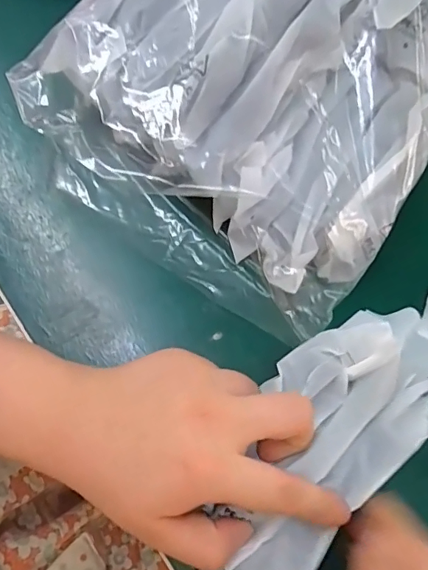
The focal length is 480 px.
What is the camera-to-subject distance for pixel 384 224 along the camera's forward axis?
0.273m

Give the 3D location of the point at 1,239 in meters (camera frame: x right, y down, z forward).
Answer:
(-0.126, -0.026, 0.277)

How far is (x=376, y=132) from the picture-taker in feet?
0.925

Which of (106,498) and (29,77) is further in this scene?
(29,77)

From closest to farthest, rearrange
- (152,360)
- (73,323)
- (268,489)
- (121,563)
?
1. (268,489)
2. (152,360)
3. (73,323)
4. (121,563)

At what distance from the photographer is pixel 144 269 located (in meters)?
0.282

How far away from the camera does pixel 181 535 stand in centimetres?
20.2

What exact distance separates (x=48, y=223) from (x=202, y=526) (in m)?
0.190

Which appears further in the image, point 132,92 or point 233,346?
point 233,346

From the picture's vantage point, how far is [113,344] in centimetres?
26.6

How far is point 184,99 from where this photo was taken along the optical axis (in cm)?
24.7

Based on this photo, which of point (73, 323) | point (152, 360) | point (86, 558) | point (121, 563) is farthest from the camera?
point (121, 563)

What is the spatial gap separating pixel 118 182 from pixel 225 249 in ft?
0.257

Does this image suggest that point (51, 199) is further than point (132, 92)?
Yes

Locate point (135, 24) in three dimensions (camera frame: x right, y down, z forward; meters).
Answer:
(-0.043, -0.137, 0.259)

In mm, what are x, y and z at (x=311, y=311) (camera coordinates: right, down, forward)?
(57, 17, 285)

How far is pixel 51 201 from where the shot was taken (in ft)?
0.945

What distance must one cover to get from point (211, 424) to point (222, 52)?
0.185 m

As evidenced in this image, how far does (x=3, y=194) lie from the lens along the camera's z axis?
0.285 metres

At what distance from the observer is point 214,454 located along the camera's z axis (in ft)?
0.659

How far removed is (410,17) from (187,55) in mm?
129

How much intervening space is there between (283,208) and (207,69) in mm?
82

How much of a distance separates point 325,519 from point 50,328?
0.566 feet
